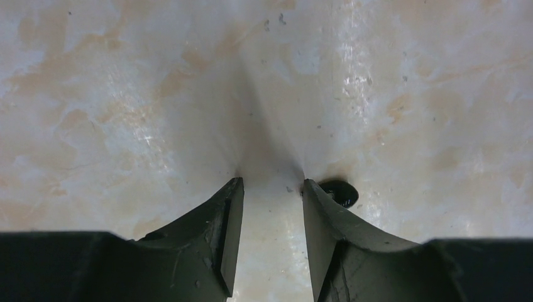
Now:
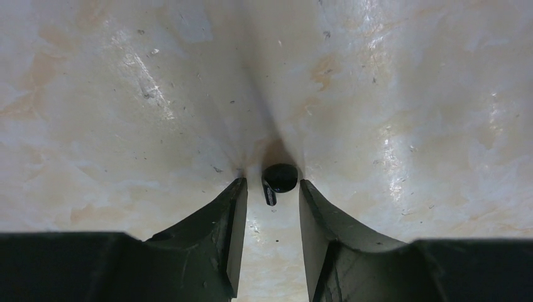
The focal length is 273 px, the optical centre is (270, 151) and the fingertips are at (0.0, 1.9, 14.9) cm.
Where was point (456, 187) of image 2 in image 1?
[489, 223]
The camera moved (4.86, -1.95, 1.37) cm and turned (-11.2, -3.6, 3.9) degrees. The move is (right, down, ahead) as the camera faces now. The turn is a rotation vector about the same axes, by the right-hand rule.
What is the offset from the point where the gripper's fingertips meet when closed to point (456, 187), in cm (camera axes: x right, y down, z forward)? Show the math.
Same point in image 1: (489, 223)
Lens distortion: small
With the camera's turn undone = (489, 223) rotated by (11.2, 3.6, -3.9) degrees = (515, 155)
Shift in x = 515 − 456 = 59 px
Pixels from centre = 515 − 270 = 245 px
Depth = (focal length × move right − pixels from centre × move ahead) / shift = (273 × 4.86 − 245 × 1.37) / 59 = (1326.78 − 335.65) / 59 = 991.13 / 59 = 16.8 cm
Right of the camera ≈ 11.6 cm
Down from the camera ≈ 2.3 cm
From the fingertips = (right, down, depth) − fingertips = (11.6, 2.3, 16.8) − (0.0, 1.9, 14.9) = (11.6, 0.4, 1.9) cm
Would the fingertips close on that exact spot? no
